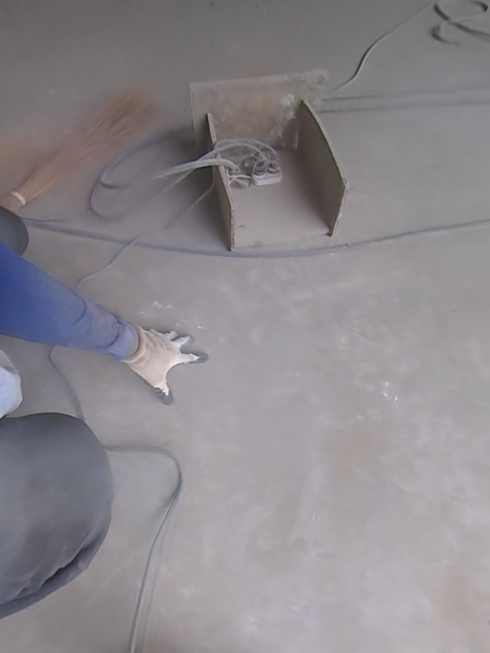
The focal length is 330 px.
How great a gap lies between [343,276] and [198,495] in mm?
531

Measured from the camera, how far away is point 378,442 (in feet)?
1.898

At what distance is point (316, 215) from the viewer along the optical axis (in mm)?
855

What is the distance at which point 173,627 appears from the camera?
0.459 metres

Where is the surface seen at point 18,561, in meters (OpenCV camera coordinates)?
(-0.161, 0.168, 0.238)

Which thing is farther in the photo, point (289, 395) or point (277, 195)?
point (277, 195)

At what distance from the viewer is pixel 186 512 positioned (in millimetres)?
530

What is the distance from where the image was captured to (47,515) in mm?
240

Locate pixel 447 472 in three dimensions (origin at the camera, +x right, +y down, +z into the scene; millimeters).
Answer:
(333, 241, 548)

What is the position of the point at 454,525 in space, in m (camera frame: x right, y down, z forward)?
(0.319, 0.303, 0.509)

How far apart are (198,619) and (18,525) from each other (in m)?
0.370

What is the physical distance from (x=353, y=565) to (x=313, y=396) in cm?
25.8

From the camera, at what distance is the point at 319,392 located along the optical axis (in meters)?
0.623

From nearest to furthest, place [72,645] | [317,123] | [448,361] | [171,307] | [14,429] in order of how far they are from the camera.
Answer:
1. [14,429]
2. [72,645]
3. [448,361]
4. [171,307]
5. [317,123]

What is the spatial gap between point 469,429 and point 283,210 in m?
0.638

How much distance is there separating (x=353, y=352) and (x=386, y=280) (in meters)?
0.200

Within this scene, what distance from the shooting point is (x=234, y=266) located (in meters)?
0.790

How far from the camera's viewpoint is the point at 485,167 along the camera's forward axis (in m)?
0.922

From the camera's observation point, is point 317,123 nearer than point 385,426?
No

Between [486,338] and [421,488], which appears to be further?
[486,338]

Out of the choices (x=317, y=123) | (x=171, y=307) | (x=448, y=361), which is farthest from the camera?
(x=317, y=123)

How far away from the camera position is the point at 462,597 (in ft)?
1.526

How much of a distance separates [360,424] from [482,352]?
0.289 metres
